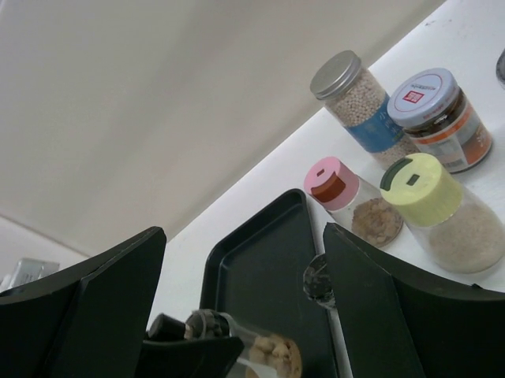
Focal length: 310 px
breadth of the pale lid at 418,185	5.5cm
farthest of the pink cap at 330,181 and the pale lid at 418,185	the pink cap
range to the pink-capped bottle at 353,201	30.5cm
required jaw opening for the pink cap at 330,181	5.4cm
the blue label at 377,134 depth (from camera)	34.6cm
